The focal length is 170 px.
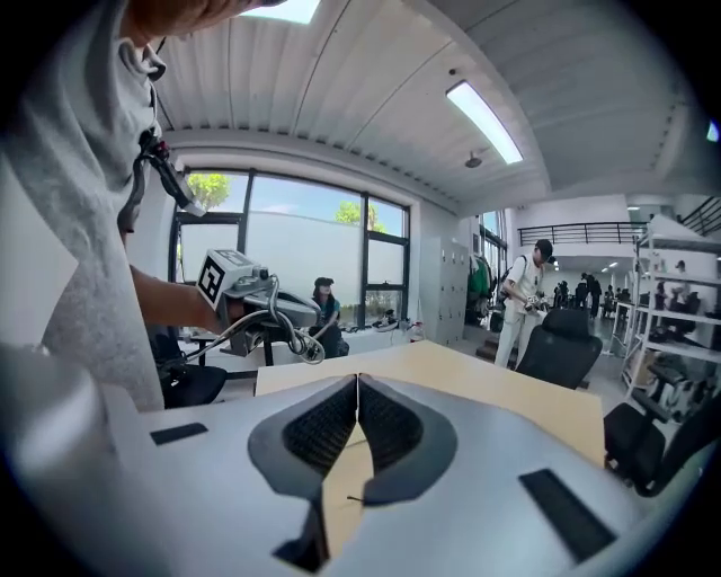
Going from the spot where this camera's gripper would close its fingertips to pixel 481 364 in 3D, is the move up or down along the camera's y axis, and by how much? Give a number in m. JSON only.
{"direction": "down", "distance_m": 0.300}

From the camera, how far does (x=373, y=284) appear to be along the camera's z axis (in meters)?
2.747

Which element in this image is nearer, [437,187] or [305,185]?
[305,185]

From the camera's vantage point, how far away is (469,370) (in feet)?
2.213

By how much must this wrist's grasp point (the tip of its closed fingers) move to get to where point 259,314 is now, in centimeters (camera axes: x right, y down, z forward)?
(-11.8, -2.6, 8.9)

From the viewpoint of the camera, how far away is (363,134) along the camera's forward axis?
1.587 meters

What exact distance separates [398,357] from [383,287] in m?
2.054

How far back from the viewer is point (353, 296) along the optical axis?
2.638 metres

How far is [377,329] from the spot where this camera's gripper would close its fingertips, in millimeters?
2543

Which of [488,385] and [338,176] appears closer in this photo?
[488,385]

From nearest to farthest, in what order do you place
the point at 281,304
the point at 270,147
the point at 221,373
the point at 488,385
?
the point at 281,304
the point at 488,385
the point at 221,373
the point at 270,147

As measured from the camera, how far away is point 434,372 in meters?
0.687

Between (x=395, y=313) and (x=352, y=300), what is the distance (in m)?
0.911

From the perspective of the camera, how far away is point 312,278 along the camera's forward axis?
2332 mm

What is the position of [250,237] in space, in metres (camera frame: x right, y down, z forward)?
(-1.383, -0.712, 1.896)

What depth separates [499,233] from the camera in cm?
426.9

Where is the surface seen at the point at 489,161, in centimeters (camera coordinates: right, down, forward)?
(177.8, -181.5, 167.3)

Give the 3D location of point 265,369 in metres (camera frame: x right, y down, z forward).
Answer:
(-0.406, 0.324, 0.646)

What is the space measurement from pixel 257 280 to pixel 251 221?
2245mm

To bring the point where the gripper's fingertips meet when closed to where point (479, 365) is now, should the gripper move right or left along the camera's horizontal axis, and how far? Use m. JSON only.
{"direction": "right", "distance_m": 0.591}

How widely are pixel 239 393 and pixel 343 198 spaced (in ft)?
9.383

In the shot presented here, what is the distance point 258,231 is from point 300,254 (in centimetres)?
62.1

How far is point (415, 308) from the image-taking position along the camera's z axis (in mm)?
2917

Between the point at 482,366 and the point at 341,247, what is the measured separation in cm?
225.1

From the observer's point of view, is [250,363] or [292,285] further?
[292,285]

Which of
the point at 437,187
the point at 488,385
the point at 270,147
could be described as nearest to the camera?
the point at 488,385

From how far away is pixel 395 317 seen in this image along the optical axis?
2896mm
